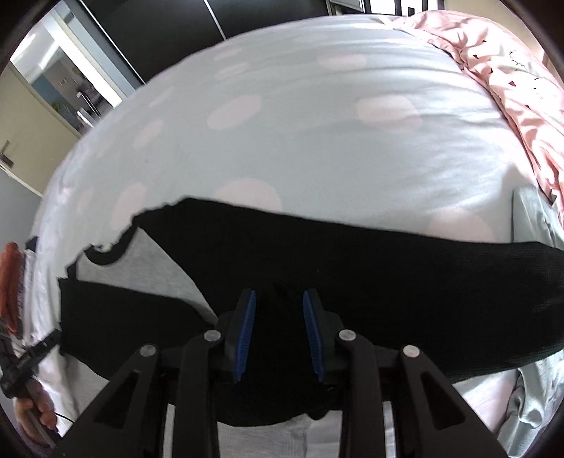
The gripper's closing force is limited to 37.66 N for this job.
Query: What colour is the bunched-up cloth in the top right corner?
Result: Pale pink
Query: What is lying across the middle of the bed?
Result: It is a black long-sleeved garment, spread out on the bed.
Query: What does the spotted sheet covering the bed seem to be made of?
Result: It seems to be made of woven fabric.
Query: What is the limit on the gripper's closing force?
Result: The closing force is limited to 37.66 N.
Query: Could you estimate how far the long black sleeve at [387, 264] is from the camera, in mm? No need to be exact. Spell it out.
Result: One hundred twenty-seven millimetres.
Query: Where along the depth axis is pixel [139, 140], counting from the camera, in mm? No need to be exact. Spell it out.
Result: Two hundred ninety-four millimetres.
